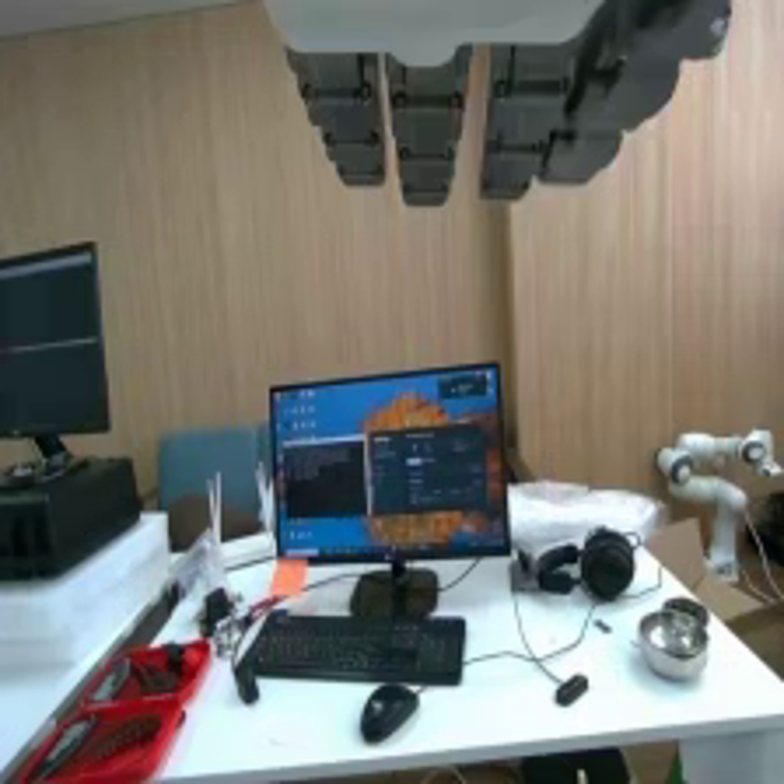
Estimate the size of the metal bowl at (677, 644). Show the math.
Actual size ≈ 10.2 cm
Edge pixels: (642, 644), (705, 644)
Size in pixels = 705 − 642 = 63 px
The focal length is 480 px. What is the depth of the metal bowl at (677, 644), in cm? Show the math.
Depth = focal length × actual size ÷ size in pixels = 480 × 10.2 ÷ 63 = 77.7 cm
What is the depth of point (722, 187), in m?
2.561
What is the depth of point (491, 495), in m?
1.060
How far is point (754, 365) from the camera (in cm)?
263.2
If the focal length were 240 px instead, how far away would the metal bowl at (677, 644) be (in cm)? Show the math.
Depth = focal length × actual size ÷ size in pixels = 240 × 10.2 ÷ 63 = 38.9 cm
